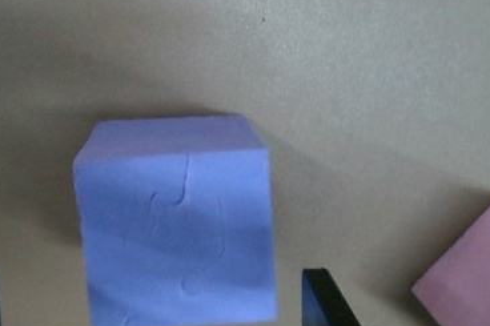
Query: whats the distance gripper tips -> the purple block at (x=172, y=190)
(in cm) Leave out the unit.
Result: 3.1
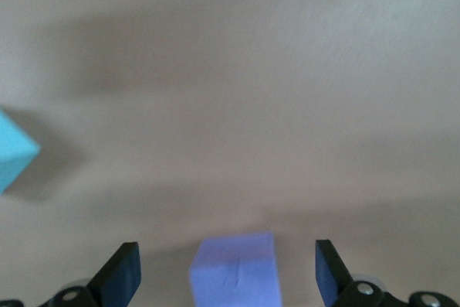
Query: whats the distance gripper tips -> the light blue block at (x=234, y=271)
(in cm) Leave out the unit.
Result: 5.5
